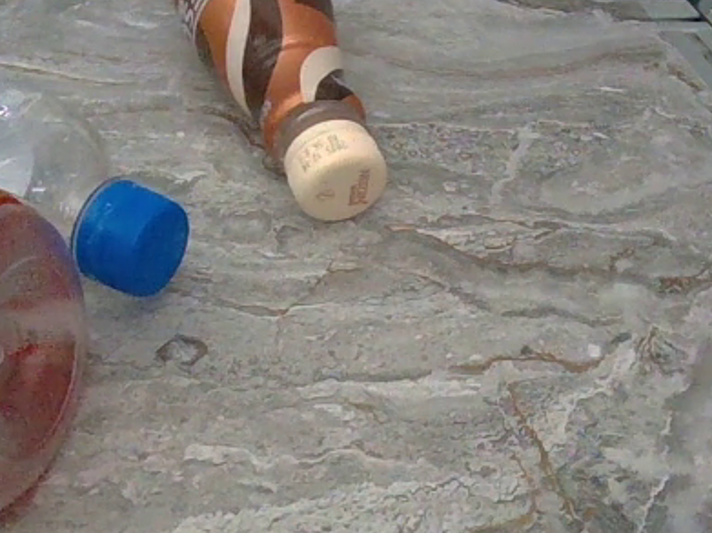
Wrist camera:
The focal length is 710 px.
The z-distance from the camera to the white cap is 22.9 centimetres.
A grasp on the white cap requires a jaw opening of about 3.0 centimetres.
